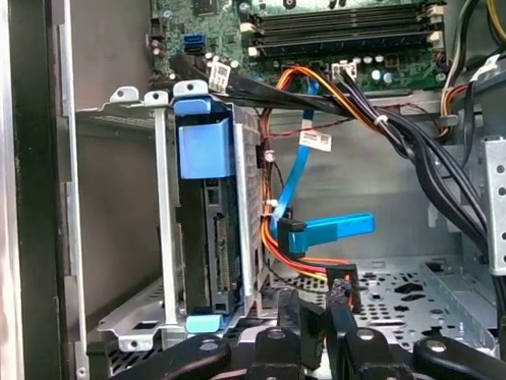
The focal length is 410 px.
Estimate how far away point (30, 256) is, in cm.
18.6
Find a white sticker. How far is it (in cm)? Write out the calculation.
Position in the image: (317, 140)
Opposite edges: (299, 135), (331, 144)
Apparent size = sqrt((331 - 299)^2 + (144 - 135)^2) = 33 px
Real size ≈ 2.5 cm
Distance from the camera = focal length * real size / apparent size = 410 * 2.5 / 33 = 31.1 cm
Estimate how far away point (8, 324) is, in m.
0.373
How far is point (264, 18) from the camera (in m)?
0.331
